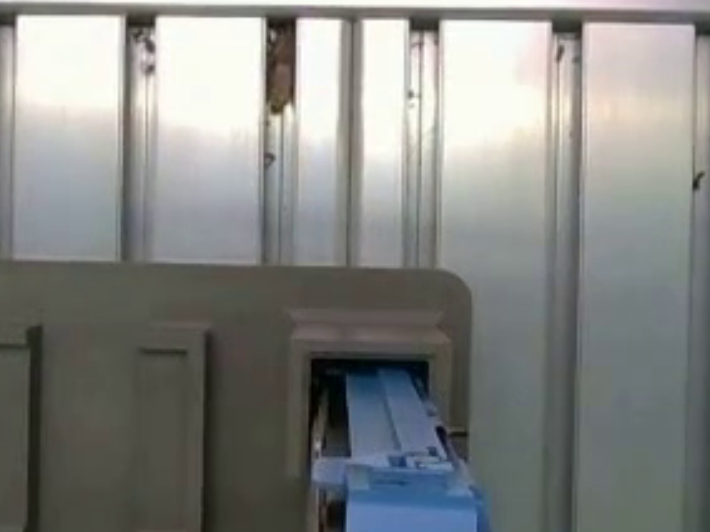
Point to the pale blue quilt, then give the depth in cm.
no pale blue quilt in view
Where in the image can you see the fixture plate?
(84, 332)
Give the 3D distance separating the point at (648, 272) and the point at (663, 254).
approximately 0.6 cm
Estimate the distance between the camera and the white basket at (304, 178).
no white basket visible
